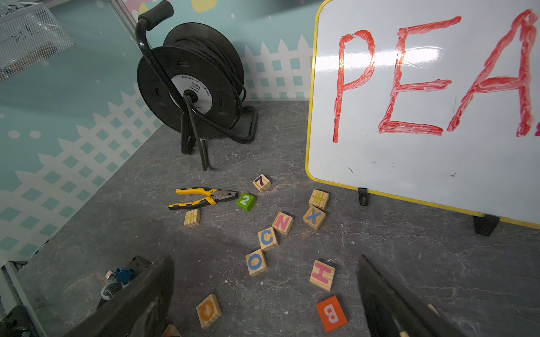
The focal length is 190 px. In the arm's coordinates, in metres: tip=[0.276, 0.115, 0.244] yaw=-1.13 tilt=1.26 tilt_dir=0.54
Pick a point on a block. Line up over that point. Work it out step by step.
Block: pixel (332, 316)
Going straight down, the gripper lands at: (315, 330)
Error right in the image ≈ 0.027 m
Error up in the image ≈ 0.012 m
Image right, in the arm's axes = (cos(yaw), sin(yaw)) = (cos(-1.13), sin(-1.13)) = (0.427, -0.904)
Image up, in the arm's axes = (-sin(yaw), cos(yaw)) = (0.904, 0.427)
Move = error right × image right + error up × image up = 0.027 × (0.427, -0.904) + 0.012 × (0.904, 0.427) = (0.022, -0.019) m
Goal = tip + move = (0.276, 0.115) + (0.022, -0.019) = (0.298, 0.096) m
Distance to move = √(0.022² + (-0.019)²) = 0.029 m
Lined up before moving (within 0.02 m)? 0.029 ≥ 0.02, so no
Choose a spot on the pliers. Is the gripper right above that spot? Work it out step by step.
Pliers: pixel (216, 195)
Going straight down, the gripper lands at: (315, 330)
Error right in the image ≈ -0.184 m
Error up in the image ≈ 0.225 m
Image right, in the arm's axes = (cos(yaw), sin(yaw)) = (cos(-1.13), sin(-1.13)) = (0.427, -0.904)
Image up, in the arm's axes = (-sin(yaw), cos(yaw)) = (0.904, 0.427)
Move = error right × image right + error up × image up = -0.184 × (0.427, -0.904) + 0.225 × (0.904, 0.427) = (0.125, 0.262) m
Goal = tip + move = (0.276, 0.115) + (0.125, 0.262) = (0.401, 0.377) m
Distance to move = √(0.125² + 0.262²) = 0.290 m
Lined up (within 0.02 m)? 0.290 ≥ 0.02, so no
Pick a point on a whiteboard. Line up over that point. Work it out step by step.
Whiteboard: pixel (469, 169)
Going straight down, the gripper lands at: (315, 330)
Error right in the image ≈ 0.243 m
Error up in the image ≈ 0.150 m
Image right, in the arm's axes = (cos(yaw), sin(yaw)) = (cos(-1.13), sin(-1.13)) = (0.427, -0.904)
Image up, in the arm's axes = (-sin(yaw), cos(yaw)) = (0.904, 0.427)
Move = error right × image right + error up × image up = 0.243 × (0.427, -0.904) + 0.150 × (0.904, 0.427) = (0.239, -0.156) m
Goal = tip + move = (0.276, 0.115) + (0.239, -0.156) = (0.515, -0.041) m
Distance to move = √(0.239² + (-0.156)²) = 0.285 m
Lined up before moving (within 0.02 m)? 0.285 ≥ 0.02, so no
